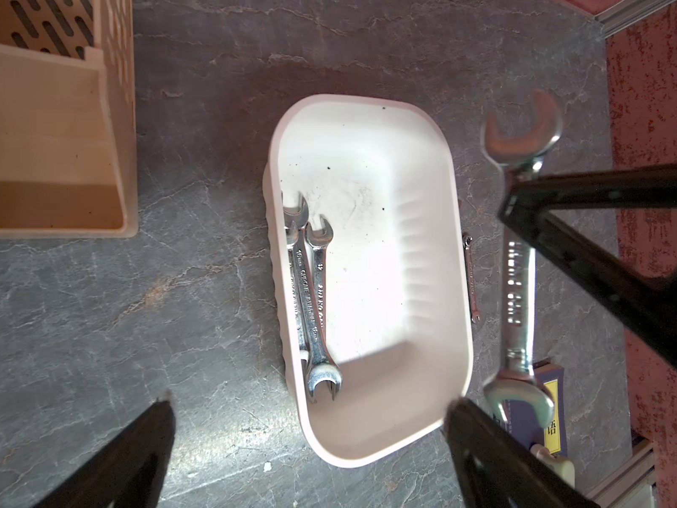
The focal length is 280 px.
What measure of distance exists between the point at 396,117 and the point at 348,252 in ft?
0.384

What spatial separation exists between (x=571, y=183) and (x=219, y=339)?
22.8cm

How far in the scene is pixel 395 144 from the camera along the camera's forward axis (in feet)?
0.888

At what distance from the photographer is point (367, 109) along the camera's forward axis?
8.60 inches

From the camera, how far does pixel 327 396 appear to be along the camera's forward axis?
25.6cm

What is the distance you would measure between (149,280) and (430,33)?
38.4cm

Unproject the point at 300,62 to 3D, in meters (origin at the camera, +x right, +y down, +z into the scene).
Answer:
(-0.036, -0.166, 0.260)

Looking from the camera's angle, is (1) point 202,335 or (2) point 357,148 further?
(2) point 357,148

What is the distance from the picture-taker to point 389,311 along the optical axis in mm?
300

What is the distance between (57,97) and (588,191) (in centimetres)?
23.4

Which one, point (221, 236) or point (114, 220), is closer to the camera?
point (114, 220)

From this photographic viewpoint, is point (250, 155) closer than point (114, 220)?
No

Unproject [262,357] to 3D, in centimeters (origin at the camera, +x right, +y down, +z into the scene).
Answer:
(-6.5, 8.2, 23.6)

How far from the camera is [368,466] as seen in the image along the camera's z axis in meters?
0.285

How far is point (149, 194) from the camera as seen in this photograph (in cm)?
19.8

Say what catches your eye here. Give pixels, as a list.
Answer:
- wrench [516,273]

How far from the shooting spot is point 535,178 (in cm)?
12.9

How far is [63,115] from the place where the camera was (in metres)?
0.143
